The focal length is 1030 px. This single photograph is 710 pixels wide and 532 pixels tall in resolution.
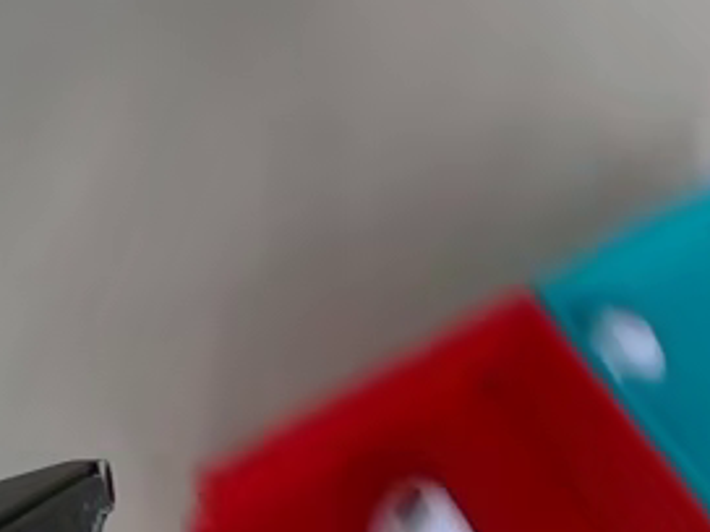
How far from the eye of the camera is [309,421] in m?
0.194

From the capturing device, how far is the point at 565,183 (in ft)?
0.885

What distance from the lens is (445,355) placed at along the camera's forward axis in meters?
0.203

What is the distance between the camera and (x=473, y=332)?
20.1 cm

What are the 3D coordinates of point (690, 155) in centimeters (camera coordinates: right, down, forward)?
(9.0, -3.0, 28.1)

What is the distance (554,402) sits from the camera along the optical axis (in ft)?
0.685

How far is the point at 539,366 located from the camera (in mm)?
208

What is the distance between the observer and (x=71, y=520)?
0.093m

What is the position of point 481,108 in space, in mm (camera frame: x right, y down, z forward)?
(33, -41, 279)

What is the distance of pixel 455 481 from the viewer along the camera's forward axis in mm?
216

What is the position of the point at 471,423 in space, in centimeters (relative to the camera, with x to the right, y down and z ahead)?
(2.5, 3.4, 22.3)

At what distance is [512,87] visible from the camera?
28.5cm
